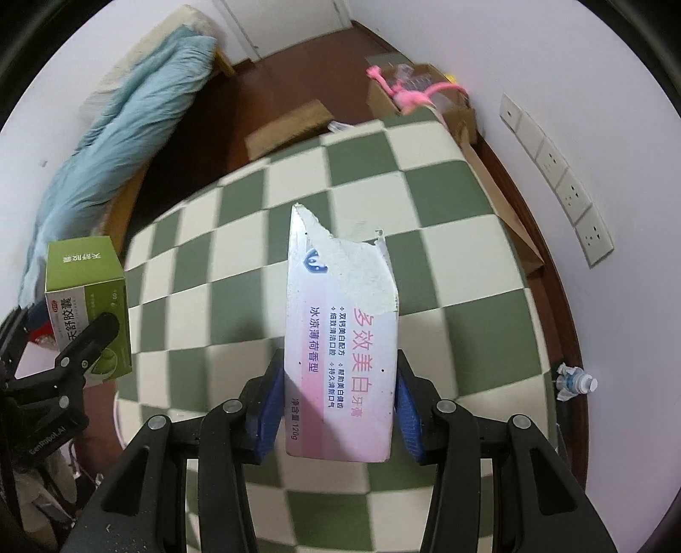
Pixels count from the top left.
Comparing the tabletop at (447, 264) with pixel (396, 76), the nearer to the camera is the tabletop at (447, 264).
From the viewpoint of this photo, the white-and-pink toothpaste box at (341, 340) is 3.8 inches away.
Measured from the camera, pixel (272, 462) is 8.0 inches away.
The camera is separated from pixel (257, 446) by 2.4 inches.
